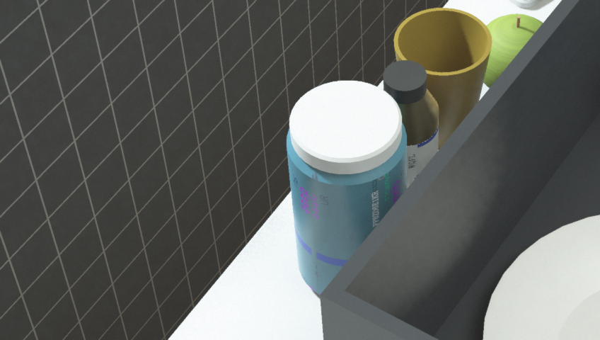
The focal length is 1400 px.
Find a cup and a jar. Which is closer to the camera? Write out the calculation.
Cup: pixel (447, 52), depth ≈ 106.0 cm
Jar: pixel (342, 172), depth ≈ 87.1 cm
Comparison: 87.1 < 106.0
Closer to the camera: jar
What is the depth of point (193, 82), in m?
1.513
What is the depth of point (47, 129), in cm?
130.9
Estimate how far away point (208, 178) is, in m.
1.630
